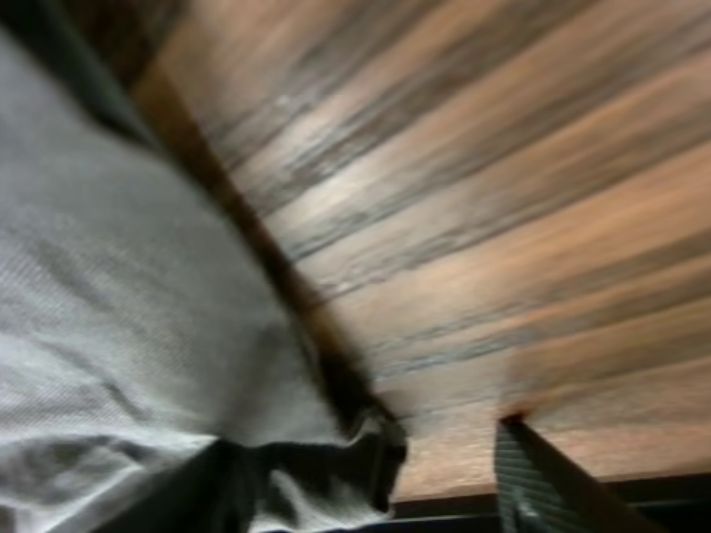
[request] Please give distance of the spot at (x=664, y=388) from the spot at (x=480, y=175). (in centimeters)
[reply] Looks like 5.7 cm.
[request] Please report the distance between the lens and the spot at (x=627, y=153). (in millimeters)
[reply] Roughly 35 mm.
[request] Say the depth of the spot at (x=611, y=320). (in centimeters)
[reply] It's about 5.6 cm away.
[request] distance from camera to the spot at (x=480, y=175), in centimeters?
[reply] Depth: 3.8 cm.
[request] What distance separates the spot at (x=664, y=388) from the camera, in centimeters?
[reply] The spot at (x=664, y=388) sits about 7.2 cm away.
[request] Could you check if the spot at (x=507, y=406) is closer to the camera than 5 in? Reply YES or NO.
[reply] YES
